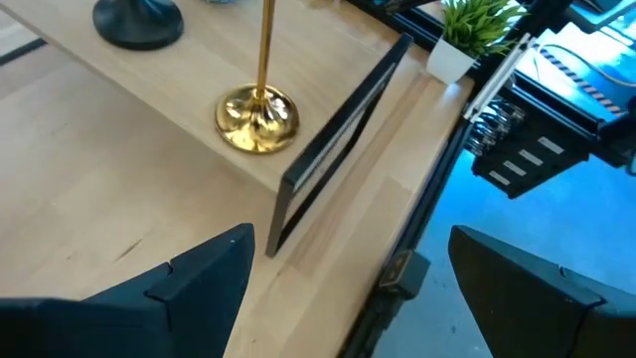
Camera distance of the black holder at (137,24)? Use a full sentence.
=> Measured from the camera, the black holder at (137,24) is 0.257 meters away.
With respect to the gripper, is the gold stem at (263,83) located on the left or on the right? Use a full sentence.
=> To line up with the gold stem at (263,83), the gripper must shift left.
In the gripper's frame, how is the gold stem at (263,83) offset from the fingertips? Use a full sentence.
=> In gripper coordinates, the offset from the fingertips to the gold stem at (263,83) is 0.051 meters left, 0.044 meters up and 0.142 meters forward.
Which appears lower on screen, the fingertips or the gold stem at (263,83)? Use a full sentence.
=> The fingertips are lower in the photo.
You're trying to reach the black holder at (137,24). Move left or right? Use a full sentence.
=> In the photo, the black holder at (137,24) is found to the left of the gripper.
